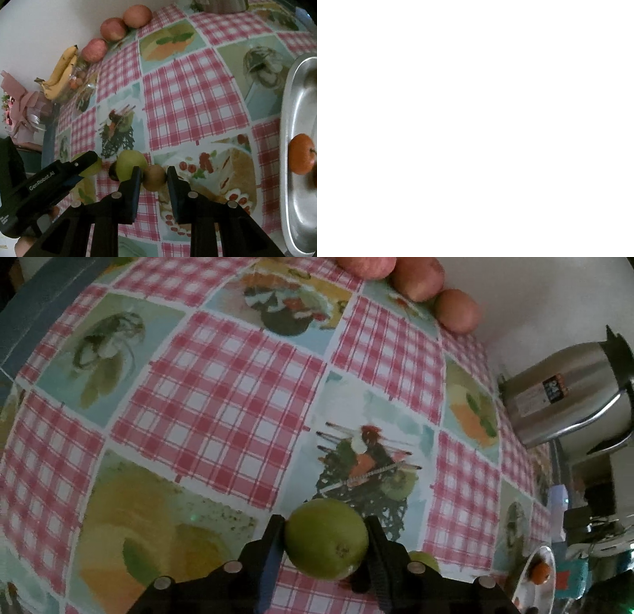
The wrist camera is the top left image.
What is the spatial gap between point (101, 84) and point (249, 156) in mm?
306

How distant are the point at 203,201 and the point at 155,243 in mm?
129

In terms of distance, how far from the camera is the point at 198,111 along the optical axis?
0.490 feet

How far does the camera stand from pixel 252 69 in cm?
12.3

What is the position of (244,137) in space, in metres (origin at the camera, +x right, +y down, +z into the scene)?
(0.089, 0.008, 0.116)

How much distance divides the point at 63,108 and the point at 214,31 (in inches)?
19.87

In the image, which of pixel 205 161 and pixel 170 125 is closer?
pixel 205 161

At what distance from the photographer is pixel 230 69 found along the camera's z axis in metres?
0.138

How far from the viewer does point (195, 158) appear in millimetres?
138

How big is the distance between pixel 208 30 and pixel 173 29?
0.238 feet

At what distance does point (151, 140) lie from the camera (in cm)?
17.2

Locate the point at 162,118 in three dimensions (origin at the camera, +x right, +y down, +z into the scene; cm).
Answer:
(0.5, -1.3, 17.2)

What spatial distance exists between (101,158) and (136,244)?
158 mm

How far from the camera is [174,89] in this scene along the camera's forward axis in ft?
0.567

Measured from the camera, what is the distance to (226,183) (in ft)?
0.376

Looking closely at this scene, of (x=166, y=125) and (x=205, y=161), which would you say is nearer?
(x=205, y=161)

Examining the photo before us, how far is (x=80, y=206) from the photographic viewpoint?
0.059 meters

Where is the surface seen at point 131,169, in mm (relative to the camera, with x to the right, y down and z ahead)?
(-29, 45, 137)

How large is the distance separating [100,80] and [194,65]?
0.721ft

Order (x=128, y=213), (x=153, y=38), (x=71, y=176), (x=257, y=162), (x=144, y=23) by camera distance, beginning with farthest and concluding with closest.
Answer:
(x=144, y=23) → (x=153, y=38) → (x=71, y=176) → (x=257, y=162) → (x=128, y=213)

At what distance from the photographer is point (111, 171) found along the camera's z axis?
170mm

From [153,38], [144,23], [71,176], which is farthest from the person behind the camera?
[144,23]

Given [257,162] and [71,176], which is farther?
[71,176]
